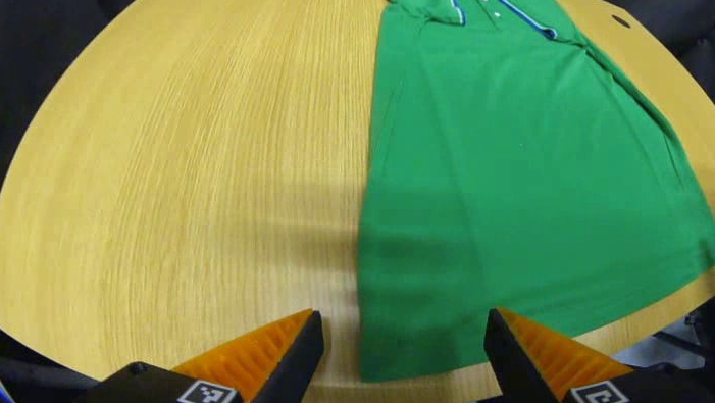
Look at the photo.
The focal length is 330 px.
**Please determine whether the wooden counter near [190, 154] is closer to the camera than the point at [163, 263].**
nope

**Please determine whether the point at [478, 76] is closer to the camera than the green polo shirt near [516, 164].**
nope

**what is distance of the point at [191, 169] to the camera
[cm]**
About 20.7 centimetres.

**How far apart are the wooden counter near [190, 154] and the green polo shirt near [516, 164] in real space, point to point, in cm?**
It comes to 23.8 centimetres.

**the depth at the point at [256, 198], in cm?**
Depth: 20.0 centimetres.

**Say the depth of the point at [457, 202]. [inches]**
The point at [457, 202] sits about 7.9 inches away.

